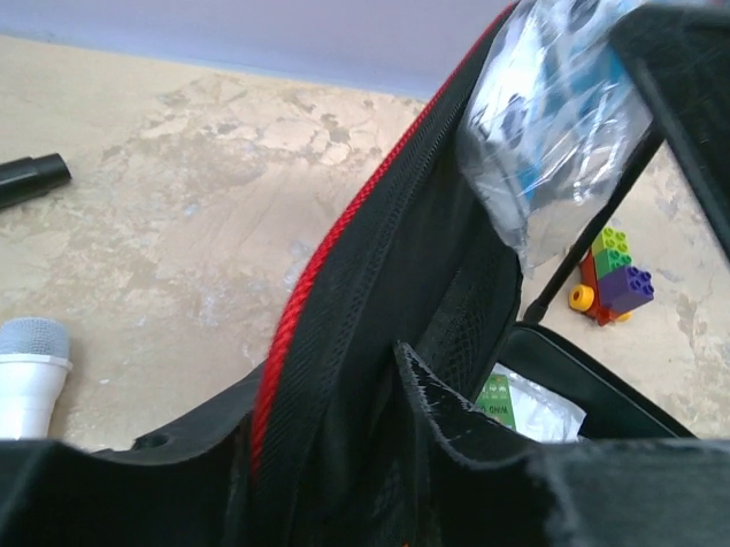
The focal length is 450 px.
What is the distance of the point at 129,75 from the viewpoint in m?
0.484

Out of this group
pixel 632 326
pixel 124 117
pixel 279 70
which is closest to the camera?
pixel 124 117

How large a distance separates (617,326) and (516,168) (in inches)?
17.50

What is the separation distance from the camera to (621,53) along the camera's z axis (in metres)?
0.124

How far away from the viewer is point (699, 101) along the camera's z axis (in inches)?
4.56

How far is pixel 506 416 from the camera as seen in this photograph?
1.143 ft

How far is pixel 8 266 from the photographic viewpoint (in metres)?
0.356

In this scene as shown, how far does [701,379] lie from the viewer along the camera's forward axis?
1.594 feet

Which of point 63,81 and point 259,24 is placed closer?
point 63,81

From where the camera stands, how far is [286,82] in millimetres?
543

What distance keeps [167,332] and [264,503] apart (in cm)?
30.7

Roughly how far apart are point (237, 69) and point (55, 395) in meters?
0.403

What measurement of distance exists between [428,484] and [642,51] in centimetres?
12.6

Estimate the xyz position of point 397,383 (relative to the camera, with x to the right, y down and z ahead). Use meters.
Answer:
(0.009, 0.029, 0.120)

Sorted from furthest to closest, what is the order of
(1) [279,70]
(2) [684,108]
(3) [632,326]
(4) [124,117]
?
1. (1) [279,70]
2. (3) [632,326]
3. (4) [124,117]
4. (2) [684,108]

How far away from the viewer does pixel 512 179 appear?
130mm

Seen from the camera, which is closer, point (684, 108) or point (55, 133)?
point (684, 108)

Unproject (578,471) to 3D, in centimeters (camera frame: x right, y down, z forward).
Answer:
(1.6, 1.5, 3.2)

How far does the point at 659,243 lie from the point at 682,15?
0.558 meters

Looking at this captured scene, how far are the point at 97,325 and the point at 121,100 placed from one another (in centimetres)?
25.1

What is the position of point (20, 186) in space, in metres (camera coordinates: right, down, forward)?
(-0.284, -0.071, 0.370)

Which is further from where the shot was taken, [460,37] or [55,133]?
[460,37]

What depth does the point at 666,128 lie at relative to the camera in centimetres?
12.2
